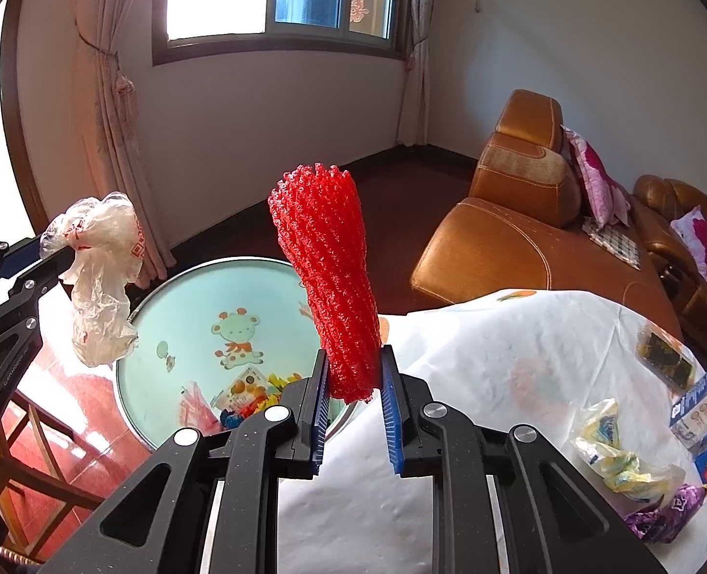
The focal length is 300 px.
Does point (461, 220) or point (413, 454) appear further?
point (461, 220)

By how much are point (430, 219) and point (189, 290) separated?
155.5 cm

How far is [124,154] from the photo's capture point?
633 mm

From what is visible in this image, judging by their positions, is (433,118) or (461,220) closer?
(461,220)

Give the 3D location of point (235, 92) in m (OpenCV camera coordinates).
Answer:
(-0.489, -0.805, 0.980)

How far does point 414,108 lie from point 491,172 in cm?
147.4

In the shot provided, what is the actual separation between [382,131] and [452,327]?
2.148 m

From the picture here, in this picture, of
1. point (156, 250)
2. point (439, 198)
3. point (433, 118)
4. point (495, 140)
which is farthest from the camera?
point (433, 118)

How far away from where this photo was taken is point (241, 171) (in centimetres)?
123.5

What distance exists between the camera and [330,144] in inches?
65.30

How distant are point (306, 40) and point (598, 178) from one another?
150.3 cm

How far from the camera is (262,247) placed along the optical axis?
1.316 m

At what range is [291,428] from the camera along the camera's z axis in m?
0.074

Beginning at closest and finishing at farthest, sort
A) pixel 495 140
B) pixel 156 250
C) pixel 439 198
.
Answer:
1. pixel 156 250
2. pixel 495 140
3. pixel 439 198

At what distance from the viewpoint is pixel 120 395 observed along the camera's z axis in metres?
0.171

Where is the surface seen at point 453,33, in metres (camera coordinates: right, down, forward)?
(0.813, -2.032, 1.661)

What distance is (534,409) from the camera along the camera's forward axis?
18.2cm

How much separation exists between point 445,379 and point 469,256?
24.80 inches

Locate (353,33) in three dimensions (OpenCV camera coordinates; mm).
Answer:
(2, -1538, 1334)

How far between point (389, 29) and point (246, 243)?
1.860 metres

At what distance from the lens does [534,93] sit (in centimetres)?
110.8

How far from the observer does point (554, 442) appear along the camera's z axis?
16.2 centimetres

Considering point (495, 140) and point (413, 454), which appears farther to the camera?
point (495, 140)
